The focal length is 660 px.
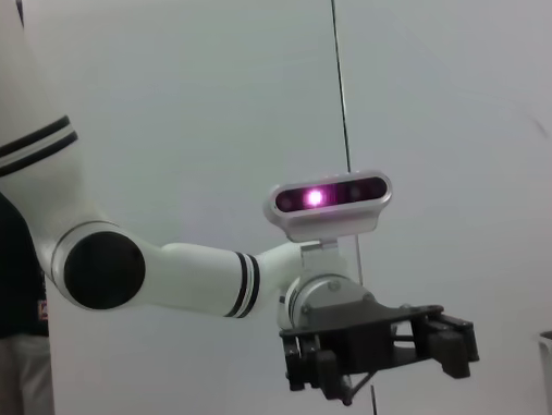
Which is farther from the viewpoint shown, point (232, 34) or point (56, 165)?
point (232, 34)

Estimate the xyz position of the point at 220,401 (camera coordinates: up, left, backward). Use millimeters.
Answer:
(-244, 70, -832)

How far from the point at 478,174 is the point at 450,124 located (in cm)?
7.1

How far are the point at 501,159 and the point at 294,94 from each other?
267mm

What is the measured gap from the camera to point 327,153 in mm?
827

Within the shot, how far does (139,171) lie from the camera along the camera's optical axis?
2.718 ft

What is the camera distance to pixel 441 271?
0.83 meters

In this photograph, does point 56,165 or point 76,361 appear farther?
point 76,361

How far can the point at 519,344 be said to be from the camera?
82.7 centimetres

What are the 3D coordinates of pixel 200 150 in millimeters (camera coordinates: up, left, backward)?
(72, 95, -828)

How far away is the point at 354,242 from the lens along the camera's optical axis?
0.83 metres

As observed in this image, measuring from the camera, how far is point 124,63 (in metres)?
0.83

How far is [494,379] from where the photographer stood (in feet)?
2.72

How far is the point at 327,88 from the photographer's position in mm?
826

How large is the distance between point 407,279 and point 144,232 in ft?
1.10

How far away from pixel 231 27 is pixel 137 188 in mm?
235

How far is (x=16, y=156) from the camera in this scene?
0.47 meters

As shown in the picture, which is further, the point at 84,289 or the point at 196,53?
the point at 196,53

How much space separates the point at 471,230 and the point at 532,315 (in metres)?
0.13

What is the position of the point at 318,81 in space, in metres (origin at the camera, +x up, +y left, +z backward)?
(0.158, -0.053, -0.826)

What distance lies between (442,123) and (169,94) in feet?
1.12
